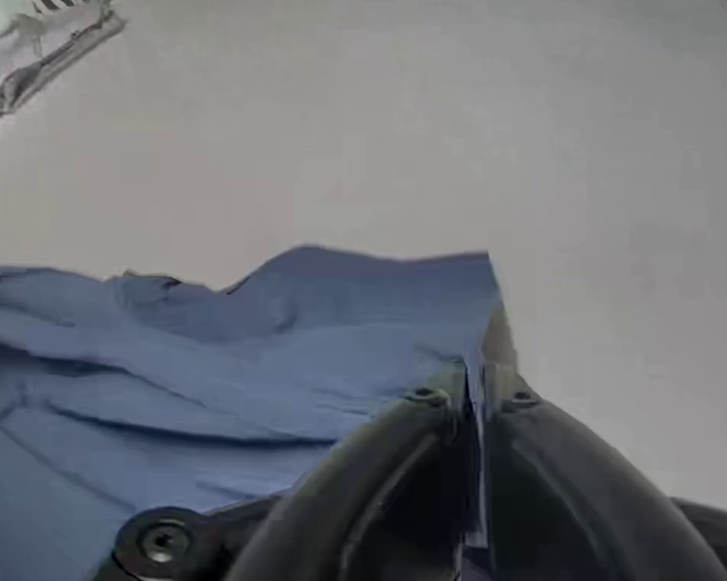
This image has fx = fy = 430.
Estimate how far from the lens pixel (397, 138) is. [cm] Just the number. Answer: 37.3
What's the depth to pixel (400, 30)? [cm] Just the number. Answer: 47.7
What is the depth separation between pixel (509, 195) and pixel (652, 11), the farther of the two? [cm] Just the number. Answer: 10.2
